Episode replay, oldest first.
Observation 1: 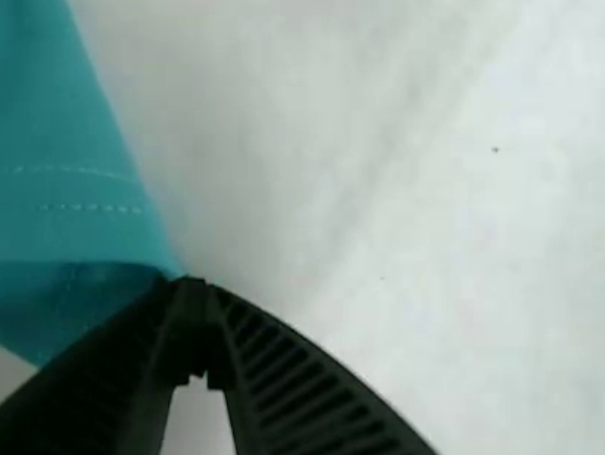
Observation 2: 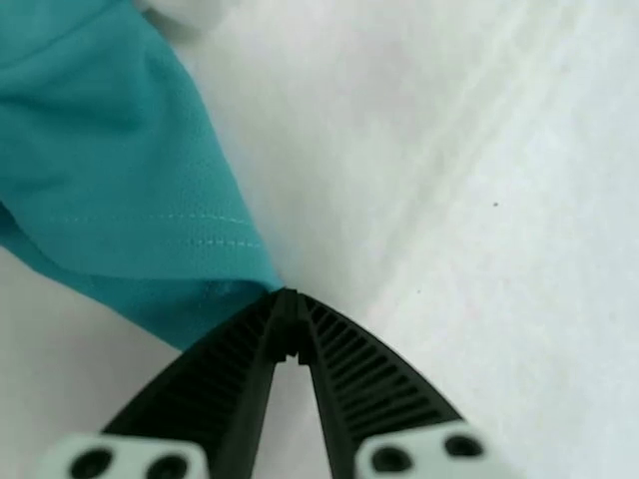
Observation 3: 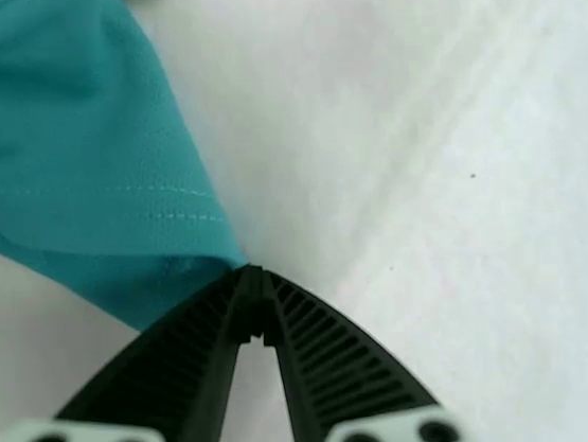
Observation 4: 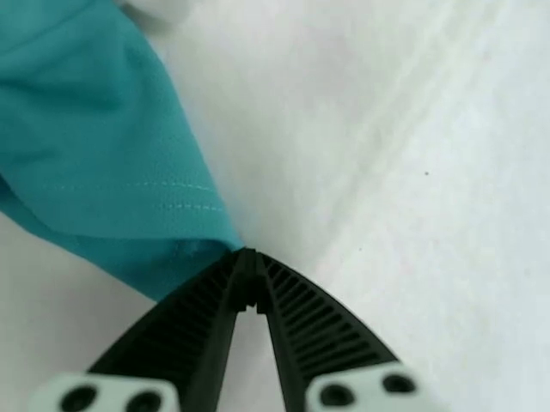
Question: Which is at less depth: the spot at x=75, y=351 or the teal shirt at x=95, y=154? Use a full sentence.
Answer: Comparing the spot at x=75, y=351 and the teal shirt at x=95, y=154, the smaller distance from the camera belongs to the teal shirt at x=95, y=154.

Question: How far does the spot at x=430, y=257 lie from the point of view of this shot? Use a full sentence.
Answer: The camera is separated from the spot at x=430, y=257 by 13.0 cm.

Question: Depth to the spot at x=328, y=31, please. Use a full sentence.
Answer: The depth of the spot at x=328, y=31 is 11.9 cm.

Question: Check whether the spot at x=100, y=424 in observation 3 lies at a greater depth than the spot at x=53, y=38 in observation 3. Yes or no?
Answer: No

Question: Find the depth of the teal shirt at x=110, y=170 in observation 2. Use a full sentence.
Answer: From where the picture was taken, the teal shirt at x=110, y=170 in observation 2 is about 11.2 cm away.

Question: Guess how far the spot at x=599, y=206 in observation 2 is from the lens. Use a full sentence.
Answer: The image puts the spot at x=599, y=206 in observation 2 at a depth of 11.8 cm.

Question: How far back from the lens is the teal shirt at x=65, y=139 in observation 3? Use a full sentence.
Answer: The scene depth at the teal shirt at x=65, y=139 in observation 3 is 11.0 cm.

